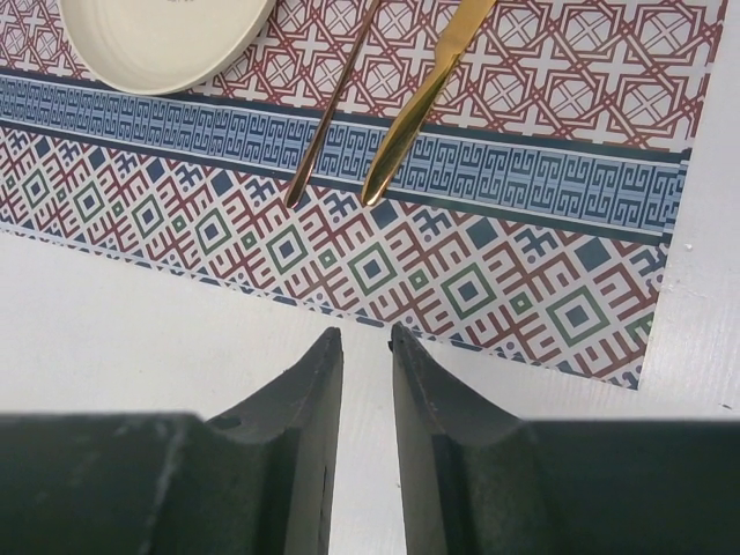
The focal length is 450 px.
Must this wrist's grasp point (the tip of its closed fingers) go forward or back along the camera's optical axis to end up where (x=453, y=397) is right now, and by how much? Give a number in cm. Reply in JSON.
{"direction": "back", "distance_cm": 6.1}

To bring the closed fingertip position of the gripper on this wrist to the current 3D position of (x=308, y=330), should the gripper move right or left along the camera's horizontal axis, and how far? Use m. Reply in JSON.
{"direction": "left", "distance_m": 0.041}

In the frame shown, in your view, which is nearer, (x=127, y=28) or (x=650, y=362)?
(x=650, y=362)

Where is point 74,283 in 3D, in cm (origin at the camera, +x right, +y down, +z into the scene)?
(-24.4, 0.0, 36.8)

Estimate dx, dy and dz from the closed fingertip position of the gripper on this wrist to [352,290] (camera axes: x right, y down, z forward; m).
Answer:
(-0.011, -0.013, 0.145)

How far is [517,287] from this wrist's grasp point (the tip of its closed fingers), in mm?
144

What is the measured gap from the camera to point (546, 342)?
0.846ft

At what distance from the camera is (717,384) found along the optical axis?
0.23 metres

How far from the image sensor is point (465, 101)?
0.897 feet

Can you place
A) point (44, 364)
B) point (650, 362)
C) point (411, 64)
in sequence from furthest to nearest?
point (44, 364) → point (411, 64) → point (650, 362)

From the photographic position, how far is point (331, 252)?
298mm

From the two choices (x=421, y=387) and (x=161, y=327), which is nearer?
(x=421, y=387)

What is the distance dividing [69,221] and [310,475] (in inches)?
15.39

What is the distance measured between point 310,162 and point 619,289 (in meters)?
0.20

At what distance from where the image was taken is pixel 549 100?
0.26 m

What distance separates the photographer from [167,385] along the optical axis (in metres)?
0.34

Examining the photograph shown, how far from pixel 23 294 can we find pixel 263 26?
30.4cm

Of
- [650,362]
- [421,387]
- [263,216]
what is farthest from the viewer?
[263,216]

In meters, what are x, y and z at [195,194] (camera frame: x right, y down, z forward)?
(-0.130, -0.066, 0.333)

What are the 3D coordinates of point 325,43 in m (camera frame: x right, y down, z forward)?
(-0.031, -0.162, 0.302)

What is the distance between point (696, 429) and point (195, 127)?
1.177ft

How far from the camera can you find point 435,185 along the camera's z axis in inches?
10.96

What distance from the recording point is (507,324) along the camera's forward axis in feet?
0.87

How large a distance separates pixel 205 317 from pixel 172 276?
42 millimetres

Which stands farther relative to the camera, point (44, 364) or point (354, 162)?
point (44, 364)

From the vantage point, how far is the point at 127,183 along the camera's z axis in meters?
0.35

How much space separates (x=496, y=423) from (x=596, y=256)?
209 millimetres
